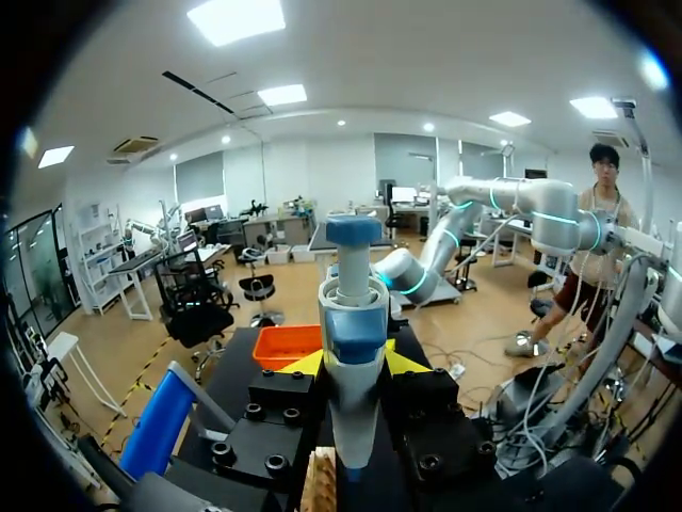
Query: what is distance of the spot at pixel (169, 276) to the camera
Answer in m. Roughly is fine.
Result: 1.5 meters.
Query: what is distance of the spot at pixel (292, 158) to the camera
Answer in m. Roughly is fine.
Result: 4.6 meters.
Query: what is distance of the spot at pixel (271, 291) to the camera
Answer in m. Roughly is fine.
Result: 2.0 meters.
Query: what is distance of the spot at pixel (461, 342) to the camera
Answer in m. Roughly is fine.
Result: 1.7 meters.
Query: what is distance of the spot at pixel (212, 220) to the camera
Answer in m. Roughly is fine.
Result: 4.7 meters.
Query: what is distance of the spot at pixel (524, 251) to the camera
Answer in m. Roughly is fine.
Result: 3.8 meters.
